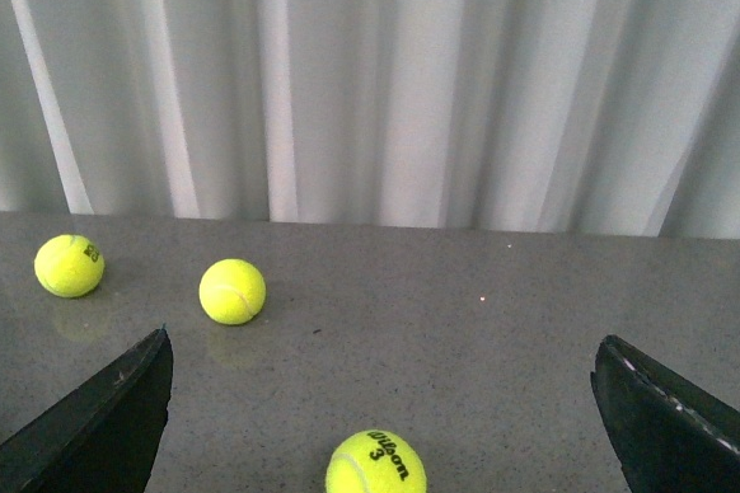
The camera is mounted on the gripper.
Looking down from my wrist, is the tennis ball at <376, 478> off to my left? no
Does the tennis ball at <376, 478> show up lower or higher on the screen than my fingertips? lower
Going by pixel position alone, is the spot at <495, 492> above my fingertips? no
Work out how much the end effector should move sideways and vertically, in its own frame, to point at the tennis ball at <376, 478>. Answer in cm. 1.9 centimetres to the right, then 22.0 centimetres down
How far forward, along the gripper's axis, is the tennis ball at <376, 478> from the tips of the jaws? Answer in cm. 12.0 centimetres
